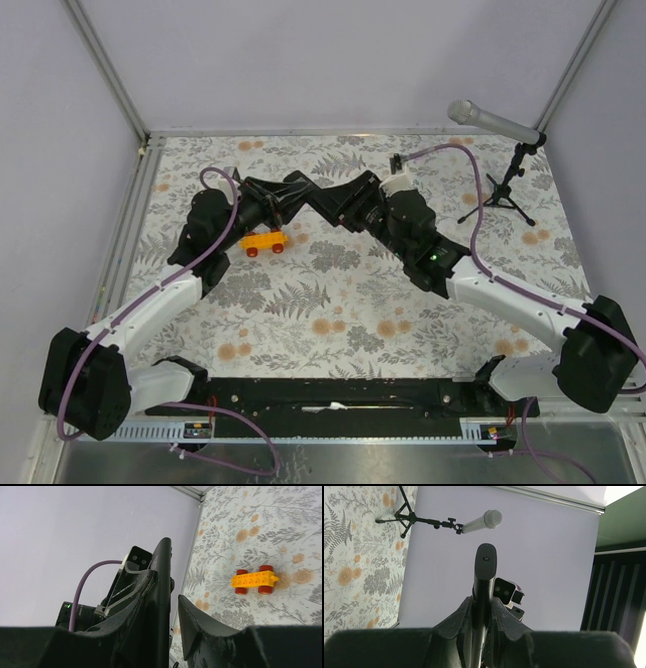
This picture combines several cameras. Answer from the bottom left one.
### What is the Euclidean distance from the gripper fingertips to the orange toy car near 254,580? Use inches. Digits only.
11.9

